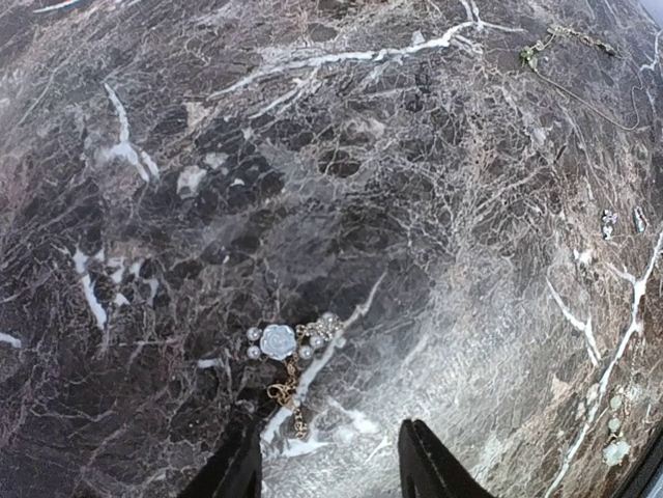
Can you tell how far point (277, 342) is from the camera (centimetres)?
Somewhere near 14.3 centimetres.
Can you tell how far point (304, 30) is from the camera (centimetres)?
Somewhere near 17.6 centimetres.
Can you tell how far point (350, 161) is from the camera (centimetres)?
Somewhere near 16.5 centimetres.
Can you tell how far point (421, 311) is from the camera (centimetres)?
Somewhere near 15.8 centimetres.
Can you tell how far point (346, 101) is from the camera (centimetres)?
Somewhere near 17.1 centimetres.
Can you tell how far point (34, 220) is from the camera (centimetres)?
Somewhere near 14.0 centimetres.
